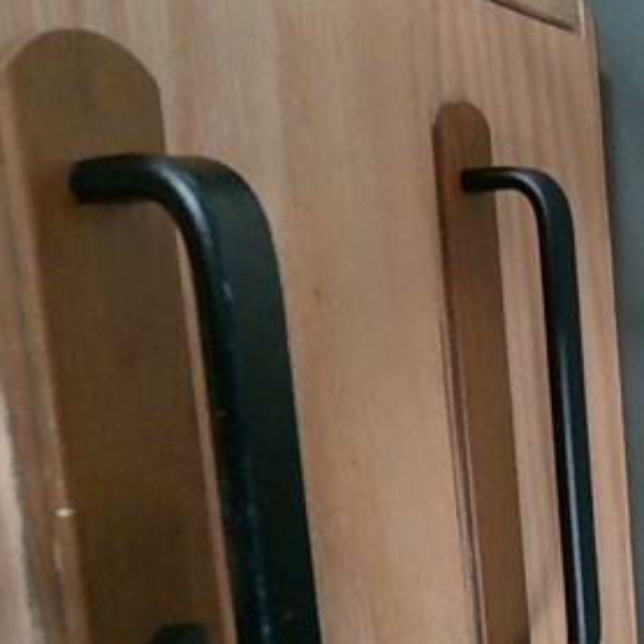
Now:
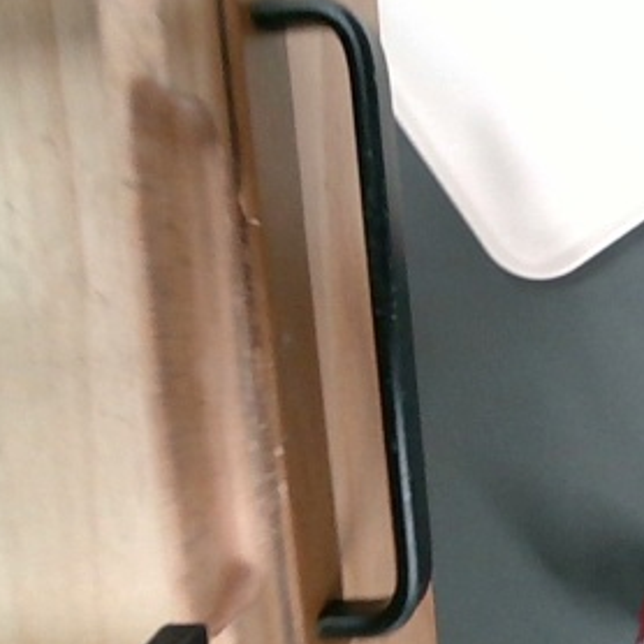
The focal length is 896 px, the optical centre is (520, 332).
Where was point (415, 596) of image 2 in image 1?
moved
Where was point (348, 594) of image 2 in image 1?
moved
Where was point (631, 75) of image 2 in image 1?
out of view
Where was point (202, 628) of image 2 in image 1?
on the gripper
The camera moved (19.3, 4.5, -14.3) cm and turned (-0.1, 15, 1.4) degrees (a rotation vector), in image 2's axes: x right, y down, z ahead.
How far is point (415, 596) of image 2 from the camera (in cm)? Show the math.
In image 1: it moved, so can't triangulate
Depth ≈ 19.3 cm
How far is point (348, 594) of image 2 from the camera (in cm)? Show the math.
In image 1: it moved, so can't triangulate
Depth ≈ 20.9 cm
